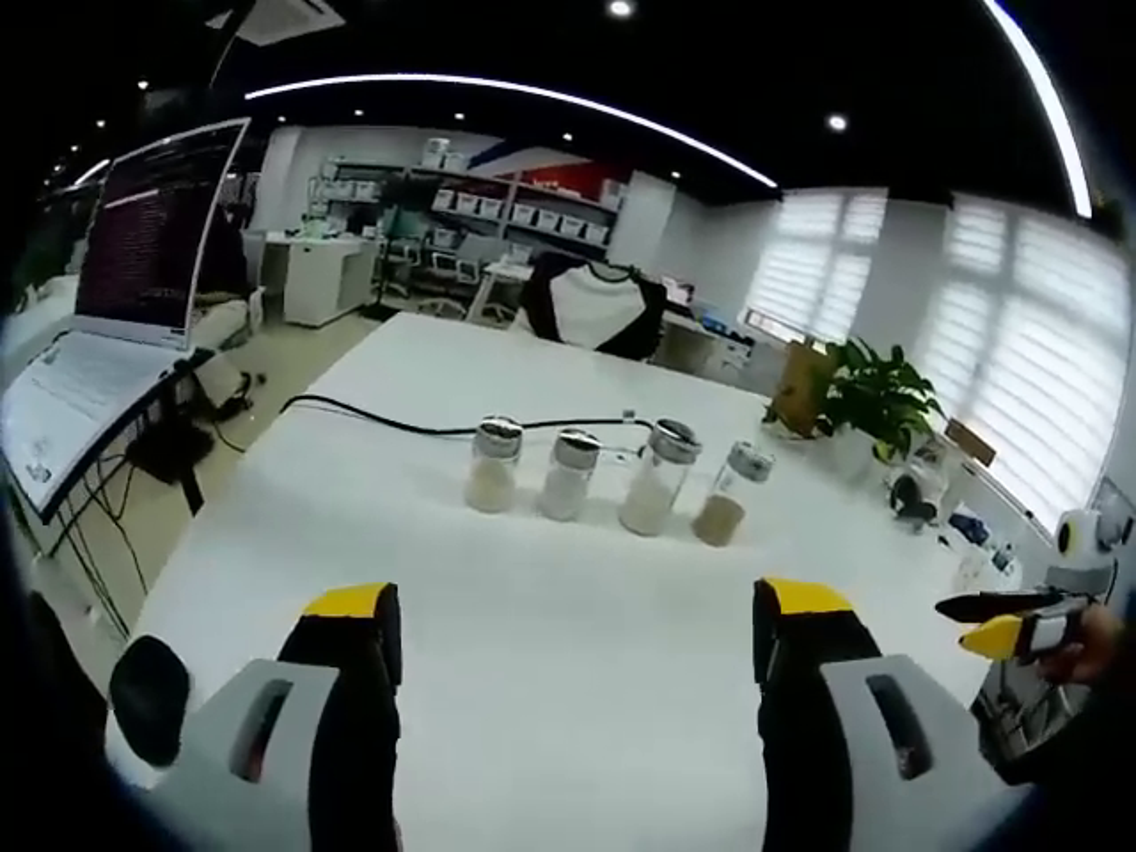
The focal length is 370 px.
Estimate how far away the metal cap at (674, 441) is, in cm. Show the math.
True size ≈ 5.1 cm
Edges: (653, 431), (698, 453)
Apparent size = √((698 − 653)² + (453 − 431)²) = 50 px
Distance from the camera = focal length × true size ÷ apparent size = 370 × 5.1 ÷ 50 = 37.7 cm
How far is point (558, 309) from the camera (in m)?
1.163
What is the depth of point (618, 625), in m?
0.280
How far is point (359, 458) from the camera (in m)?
0.365
